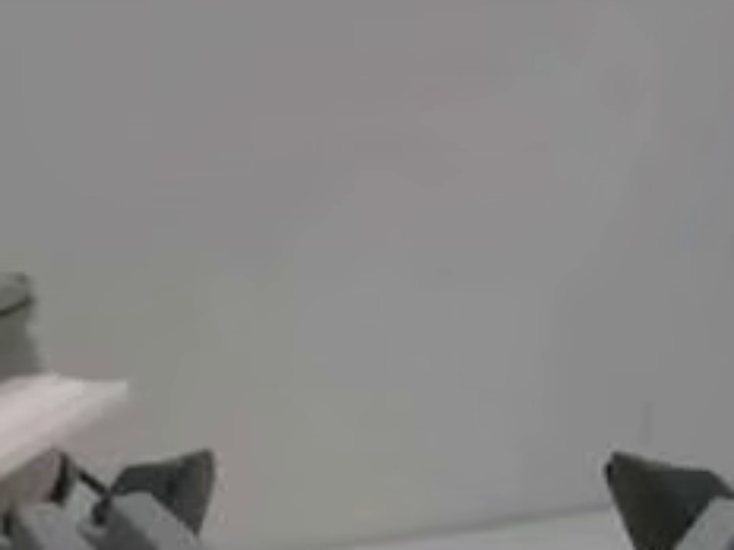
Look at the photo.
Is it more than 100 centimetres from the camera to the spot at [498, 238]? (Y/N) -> N
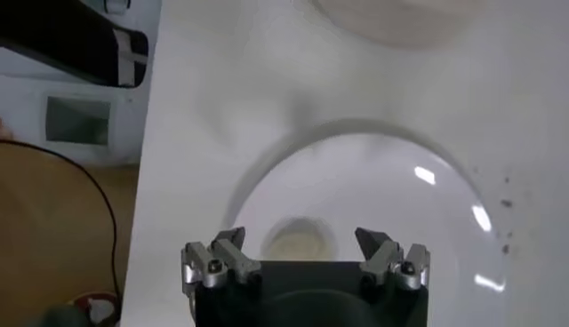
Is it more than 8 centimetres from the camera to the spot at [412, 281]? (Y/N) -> Y
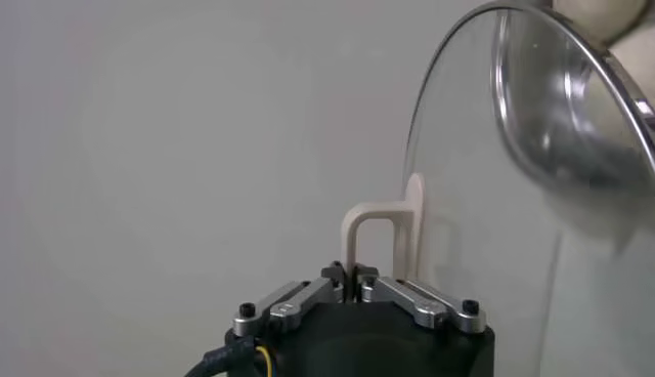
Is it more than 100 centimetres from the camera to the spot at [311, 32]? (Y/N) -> N
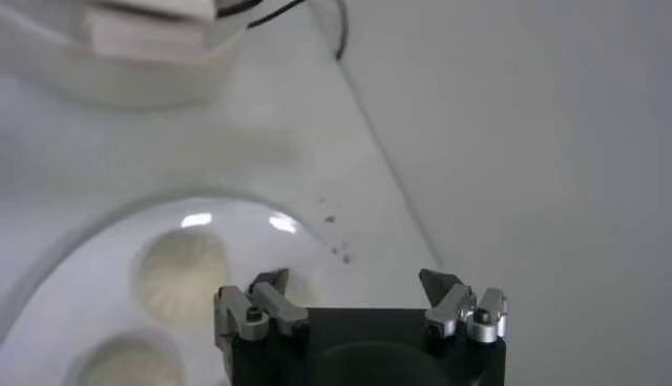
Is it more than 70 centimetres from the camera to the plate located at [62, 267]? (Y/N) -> N
